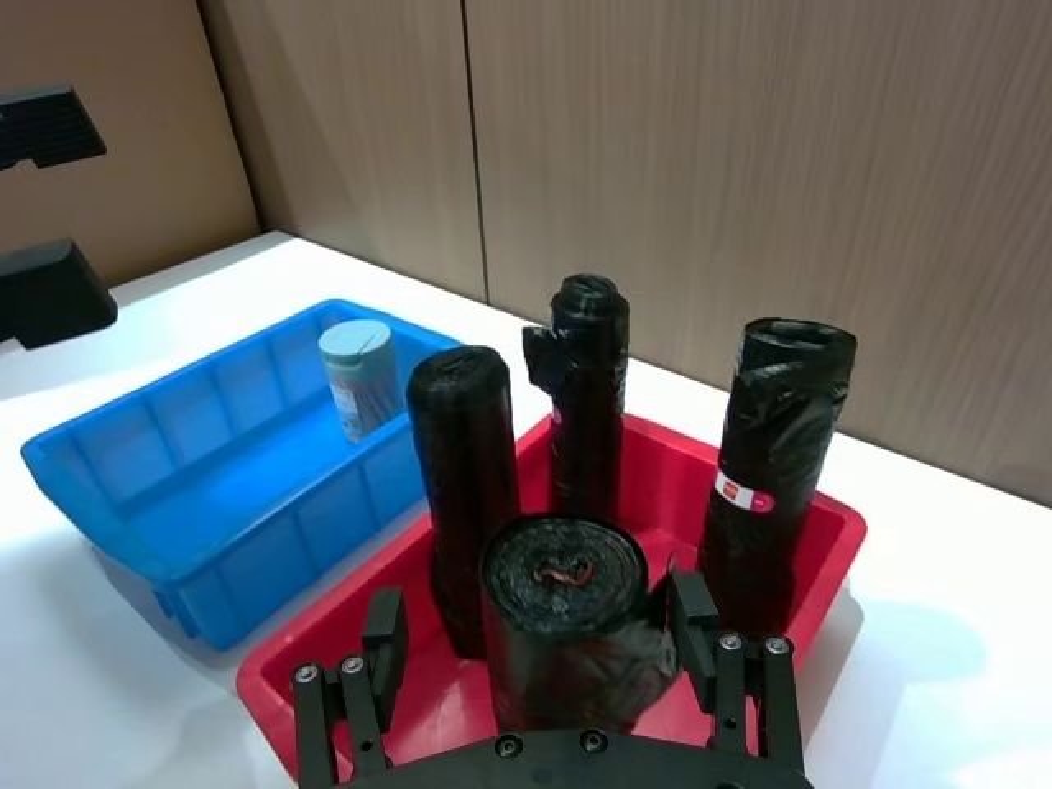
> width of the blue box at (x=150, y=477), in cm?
24.4 cm
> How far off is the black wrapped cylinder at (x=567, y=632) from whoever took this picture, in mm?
159 mm
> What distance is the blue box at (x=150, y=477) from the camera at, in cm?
43.7 cm
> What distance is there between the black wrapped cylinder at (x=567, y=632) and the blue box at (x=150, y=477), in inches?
15.1 in
